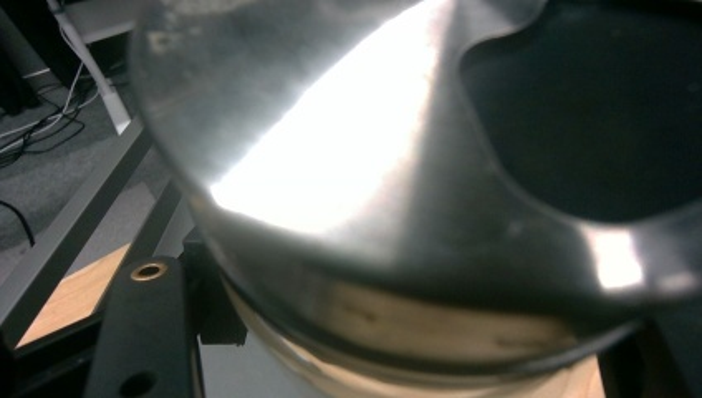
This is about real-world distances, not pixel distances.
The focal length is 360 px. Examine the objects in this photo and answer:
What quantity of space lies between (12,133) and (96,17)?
69.3 centimetres

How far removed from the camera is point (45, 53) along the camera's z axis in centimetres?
185.8

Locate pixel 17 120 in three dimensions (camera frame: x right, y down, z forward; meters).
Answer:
(-1.677, -0.397, 1.793)

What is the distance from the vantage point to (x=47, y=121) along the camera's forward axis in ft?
5.827

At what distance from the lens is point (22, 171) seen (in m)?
1.536

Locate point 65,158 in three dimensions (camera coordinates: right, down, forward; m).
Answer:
(-1.269, -0.182, 1.581)

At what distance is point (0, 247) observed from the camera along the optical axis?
127.4cm

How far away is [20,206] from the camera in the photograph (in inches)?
55.00

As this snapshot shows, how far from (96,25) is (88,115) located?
446 mm

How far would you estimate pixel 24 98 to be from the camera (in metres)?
1.856

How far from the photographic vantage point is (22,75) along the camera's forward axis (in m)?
1.940

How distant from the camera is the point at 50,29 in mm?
1828

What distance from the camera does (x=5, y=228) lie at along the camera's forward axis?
1334 millimetres

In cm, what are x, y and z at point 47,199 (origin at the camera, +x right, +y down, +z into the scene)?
(-120.6, 0.2, 141.3)
